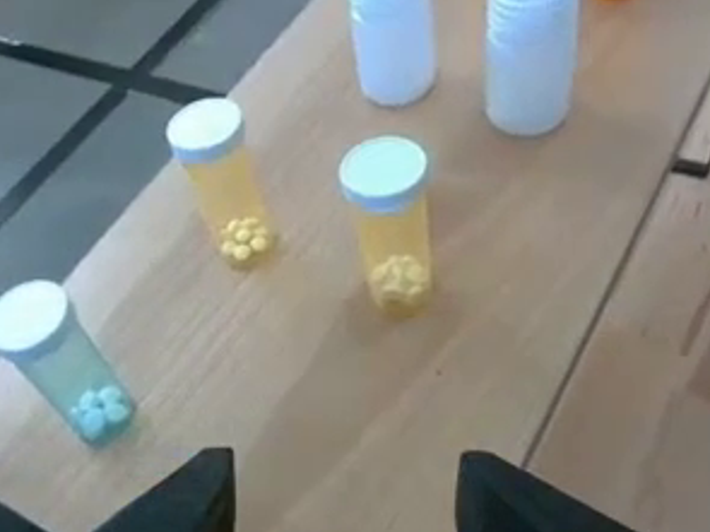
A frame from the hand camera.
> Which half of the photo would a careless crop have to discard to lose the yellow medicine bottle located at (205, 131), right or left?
left
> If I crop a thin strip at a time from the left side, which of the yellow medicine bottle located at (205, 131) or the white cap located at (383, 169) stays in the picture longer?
the white cap
